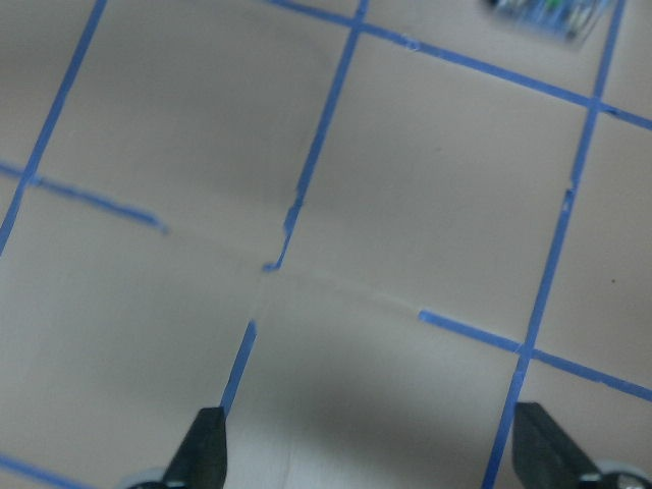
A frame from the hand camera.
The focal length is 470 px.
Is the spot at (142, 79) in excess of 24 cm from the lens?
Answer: Yes.
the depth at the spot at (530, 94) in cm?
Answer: 45.3 cm.
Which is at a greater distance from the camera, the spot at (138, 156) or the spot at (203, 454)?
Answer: The spot at (138, 156).
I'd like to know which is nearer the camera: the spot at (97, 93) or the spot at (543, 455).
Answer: The spot at (543, 455).
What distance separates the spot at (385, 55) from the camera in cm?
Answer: 45.4 cm.
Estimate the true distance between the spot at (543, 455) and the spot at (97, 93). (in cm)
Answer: 46.3 cm.
